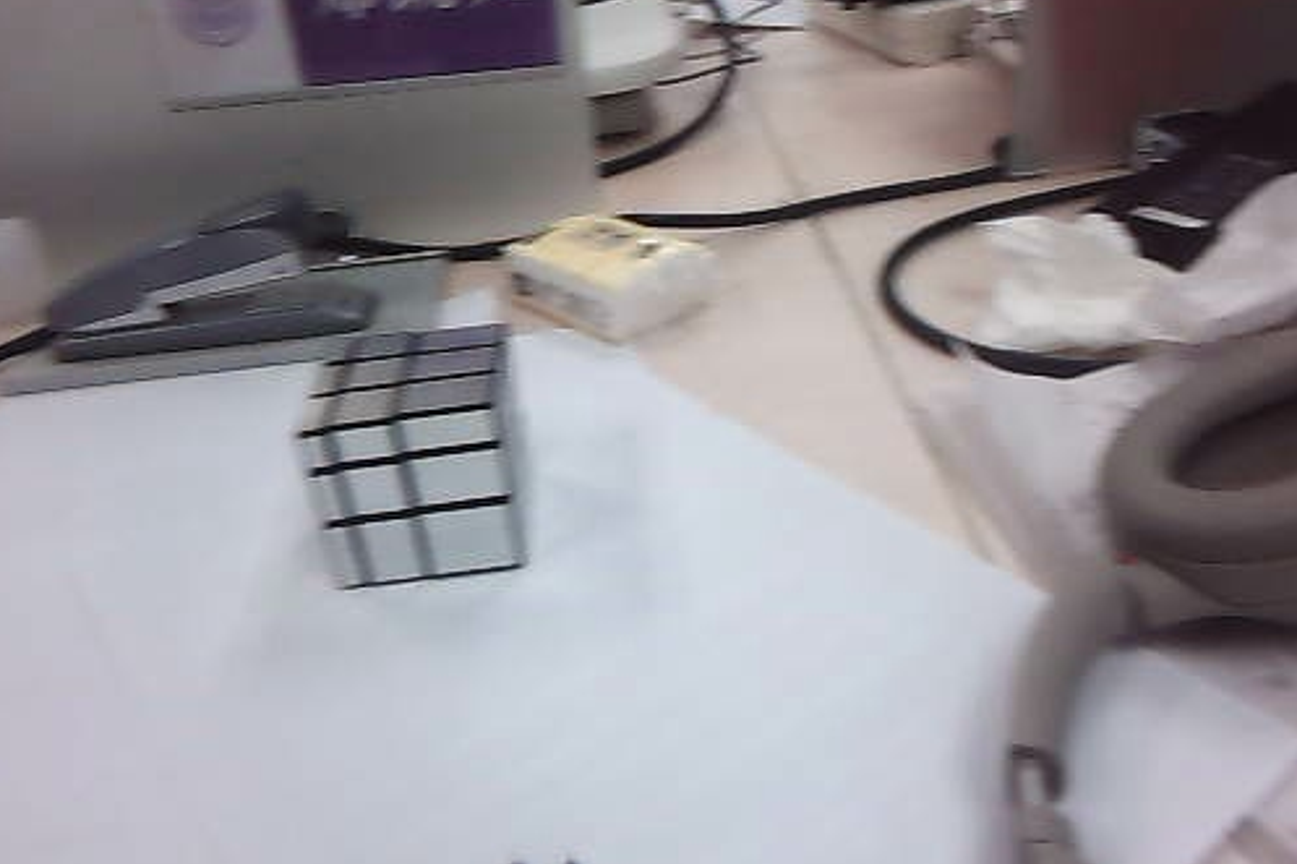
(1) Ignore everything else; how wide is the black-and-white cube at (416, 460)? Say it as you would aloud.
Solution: Six centimetres.
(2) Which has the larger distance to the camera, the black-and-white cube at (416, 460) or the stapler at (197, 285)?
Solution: The stapler.
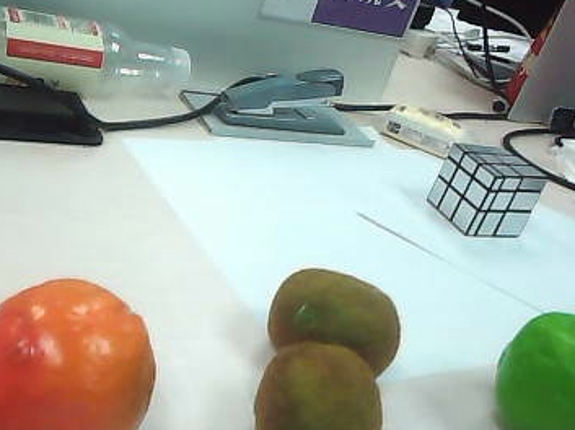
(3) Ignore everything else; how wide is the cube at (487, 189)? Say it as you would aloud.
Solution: Eight centimetres.
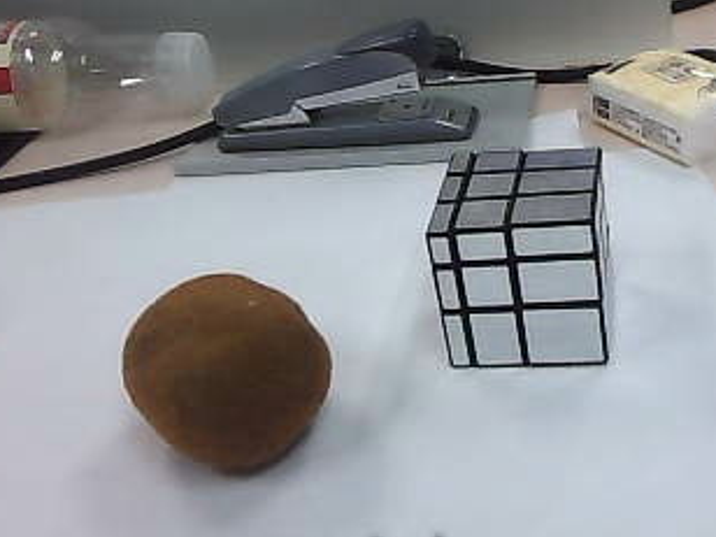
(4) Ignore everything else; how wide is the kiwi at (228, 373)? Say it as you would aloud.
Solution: Seven centimetres.
